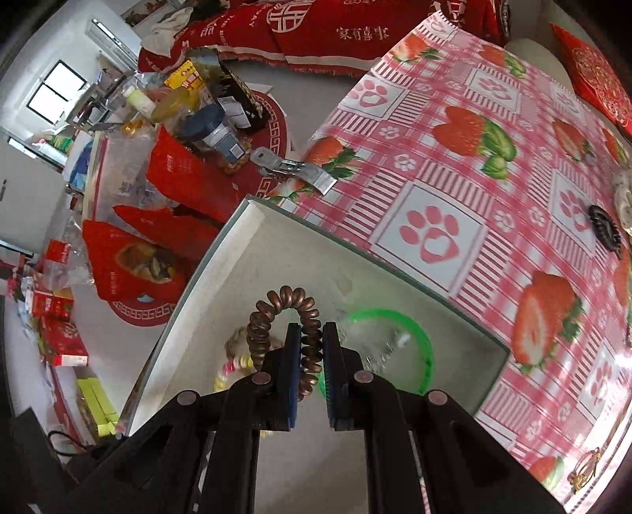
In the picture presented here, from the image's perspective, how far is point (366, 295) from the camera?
16.1 cm

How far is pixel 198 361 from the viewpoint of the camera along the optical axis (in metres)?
0.187

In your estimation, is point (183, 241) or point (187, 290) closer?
point (187, 290)

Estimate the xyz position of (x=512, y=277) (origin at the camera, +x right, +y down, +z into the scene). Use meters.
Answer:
(0.153, 0.006, 0.135)

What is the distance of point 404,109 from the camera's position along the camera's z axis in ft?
0.637

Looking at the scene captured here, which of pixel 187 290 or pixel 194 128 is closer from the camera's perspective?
pixel 187 290

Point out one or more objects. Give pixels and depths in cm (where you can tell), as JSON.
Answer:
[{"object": "tray", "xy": [276, 245], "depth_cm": 18.9}, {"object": "black hair tie", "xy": [604, 229]}, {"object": "pink strawberry cloth", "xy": [474, 157], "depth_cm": 16.2}, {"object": "silver clip", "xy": [292, 168], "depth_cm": 21.3}, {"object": "brown spiral hair tie", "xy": [292, 300]}, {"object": "green bangle", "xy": [415, 332]}]

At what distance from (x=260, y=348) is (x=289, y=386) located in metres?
0.051

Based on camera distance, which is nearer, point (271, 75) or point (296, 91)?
point (296, 91)

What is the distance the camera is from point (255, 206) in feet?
0.590

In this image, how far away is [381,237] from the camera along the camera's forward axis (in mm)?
173

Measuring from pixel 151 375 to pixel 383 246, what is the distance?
0.735ft

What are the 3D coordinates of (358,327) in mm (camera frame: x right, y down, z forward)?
(33, 38, 156)

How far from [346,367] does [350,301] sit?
0.083 metres

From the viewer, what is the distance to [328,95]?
0.889 metres

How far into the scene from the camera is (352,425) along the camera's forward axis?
0.063 m

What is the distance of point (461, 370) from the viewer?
130 mm

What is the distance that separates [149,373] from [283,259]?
157 millimetres
